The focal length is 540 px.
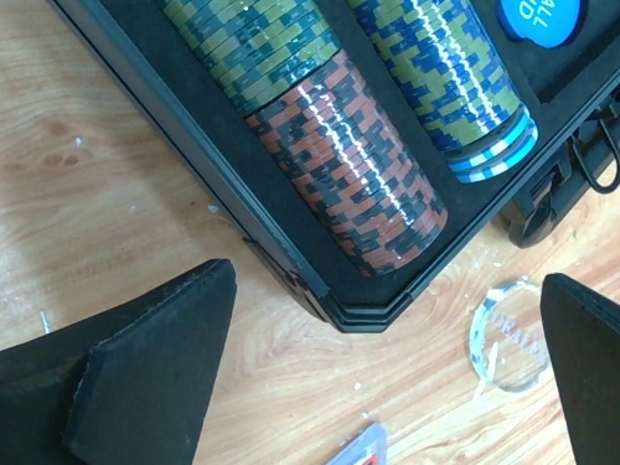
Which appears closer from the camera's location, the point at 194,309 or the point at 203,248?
the point at 194,309

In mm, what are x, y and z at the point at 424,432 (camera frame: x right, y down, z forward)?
(57, 98, 260)

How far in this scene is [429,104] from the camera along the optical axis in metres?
0.180

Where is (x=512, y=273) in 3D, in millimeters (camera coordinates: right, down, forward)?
(108, 22, 273)

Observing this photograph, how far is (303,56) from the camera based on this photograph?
0.497 ft

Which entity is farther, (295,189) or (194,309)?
(295,189)

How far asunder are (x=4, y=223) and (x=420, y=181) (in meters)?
0.138

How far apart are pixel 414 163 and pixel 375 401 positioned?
125 mm

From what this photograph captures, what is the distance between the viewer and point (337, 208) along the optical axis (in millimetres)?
169

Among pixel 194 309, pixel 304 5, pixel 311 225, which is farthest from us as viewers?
pixel 311 225

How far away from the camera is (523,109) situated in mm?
188

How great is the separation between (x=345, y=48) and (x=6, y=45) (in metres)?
0.110

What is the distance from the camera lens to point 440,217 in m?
0.177

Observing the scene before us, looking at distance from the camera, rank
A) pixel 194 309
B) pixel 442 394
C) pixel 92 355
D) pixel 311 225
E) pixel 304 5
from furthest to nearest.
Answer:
pixel 442 394, pixel 311 225, pixel 304 5, pixel 194 309, pixel 92 355

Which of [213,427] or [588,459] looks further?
[213,427]

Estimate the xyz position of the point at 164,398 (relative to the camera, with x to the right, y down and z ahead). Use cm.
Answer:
(-2.8, 3.3, 11.1)

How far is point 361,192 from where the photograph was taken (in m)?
0.166

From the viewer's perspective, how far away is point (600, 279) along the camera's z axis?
0.984 feet

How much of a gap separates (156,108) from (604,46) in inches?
7.52

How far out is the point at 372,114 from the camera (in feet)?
0.537

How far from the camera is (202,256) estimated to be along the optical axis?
0.705 ft

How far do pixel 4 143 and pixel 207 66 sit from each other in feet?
0.258

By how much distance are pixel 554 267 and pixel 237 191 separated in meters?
0.201
